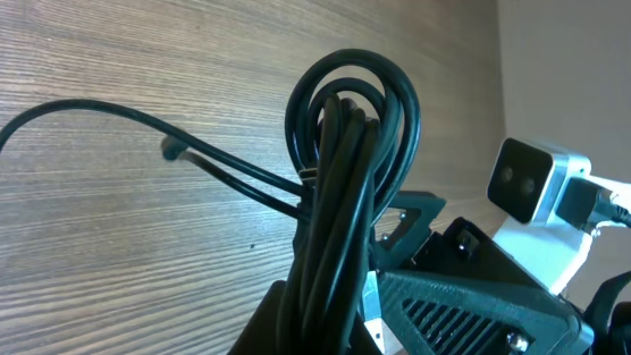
Operator: how far is the surface at (623, 354) from the surface at (226, 0) in real life
Robot: 0.402 m
Operator: Based on this photo, what's the distance between the surface at (95, 124) and the surface at (521, 193)?
Robot: 0.293 m
Operator: Determine the distance from the surface at (38, 271) to the surface at (589, 44).
Robot: 0.971 m
Operator: Camera-to-surface at (133, 110) range?
Robot: 0.295 m
